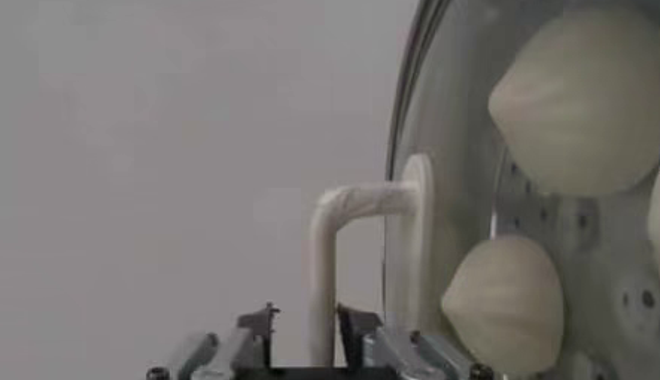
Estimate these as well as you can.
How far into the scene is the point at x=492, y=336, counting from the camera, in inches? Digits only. 10.4
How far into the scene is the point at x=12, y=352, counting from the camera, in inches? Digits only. 17.8
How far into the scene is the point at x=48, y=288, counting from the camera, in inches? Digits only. 18.5
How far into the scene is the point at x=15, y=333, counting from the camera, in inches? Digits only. 18.0
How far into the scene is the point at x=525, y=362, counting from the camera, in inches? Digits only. 10.5
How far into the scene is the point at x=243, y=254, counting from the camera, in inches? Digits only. 20.0
